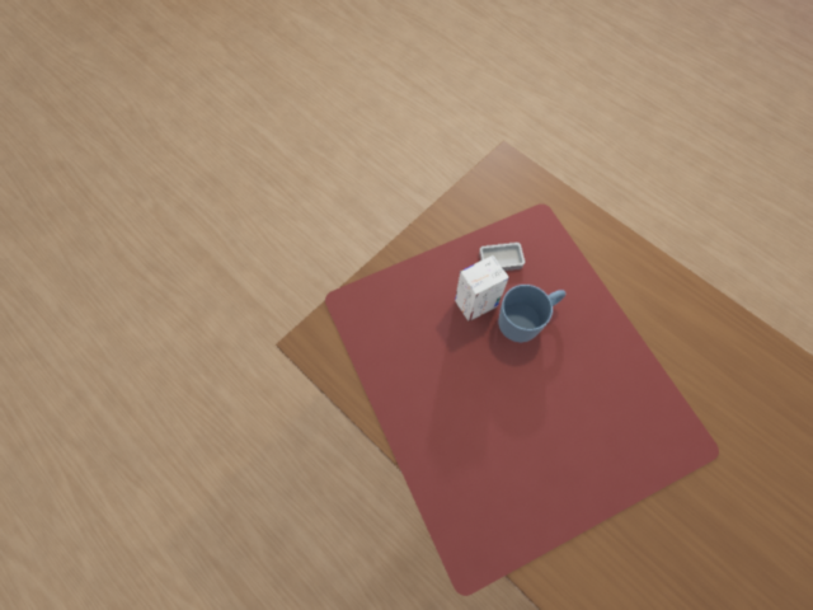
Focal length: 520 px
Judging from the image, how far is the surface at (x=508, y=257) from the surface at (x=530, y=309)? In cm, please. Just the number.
10.2
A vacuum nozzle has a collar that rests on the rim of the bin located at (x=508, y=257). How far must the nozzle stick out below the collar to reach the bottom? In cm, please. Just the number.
1.3
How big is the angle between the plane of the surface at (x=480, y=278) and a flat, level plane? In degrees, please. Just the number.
0
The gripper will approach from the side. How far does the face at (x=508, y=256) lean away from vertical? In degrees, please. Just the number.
89
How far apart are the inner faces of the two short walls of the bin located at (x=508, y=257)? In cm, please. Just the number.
6.4
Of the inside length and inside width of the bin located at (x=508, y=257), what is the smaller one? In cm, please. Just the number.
3.7
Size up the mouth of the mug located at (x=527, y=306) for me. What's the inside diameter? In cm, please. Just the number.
7.2
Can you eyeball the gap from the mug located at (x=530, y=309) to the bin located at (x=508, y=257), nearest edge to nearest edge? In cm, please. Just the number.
6.1
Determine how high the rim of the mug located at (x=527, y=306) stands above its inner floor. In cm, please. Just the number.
5.7
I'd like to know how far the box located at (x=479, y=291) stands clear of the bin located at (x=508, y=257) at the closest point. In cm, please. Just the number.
2.5
